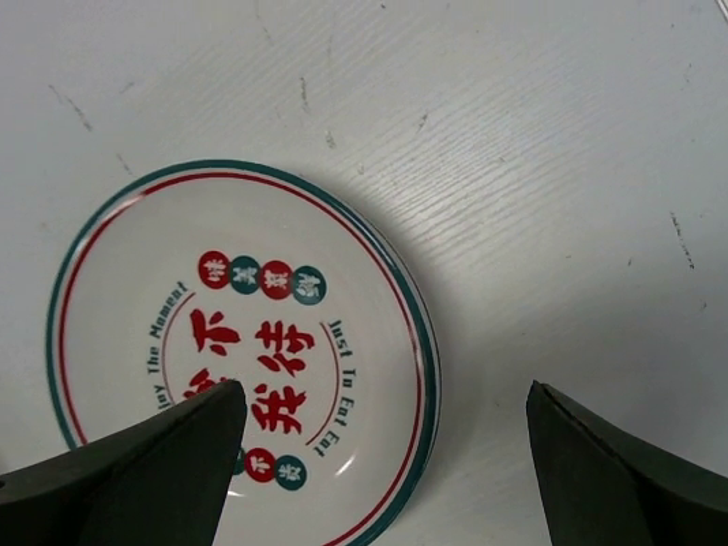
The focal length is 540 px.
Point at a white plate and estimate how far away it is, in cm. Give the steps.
Position in the image: (214, 272)
Edges: (90, 221), (406, 500)
Apparent size = √((406 − 90)² + (500 − 221)²) = 422 px
True size ≈ 19.6 cm
Distance = focal length × true size ÷ apparent size = 540 × 19.6 ÷ 422 = 25.1 cm
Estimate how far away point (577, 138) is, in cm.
23.1
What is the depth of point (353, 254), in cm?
23.0
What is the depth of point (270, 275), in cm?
25.3
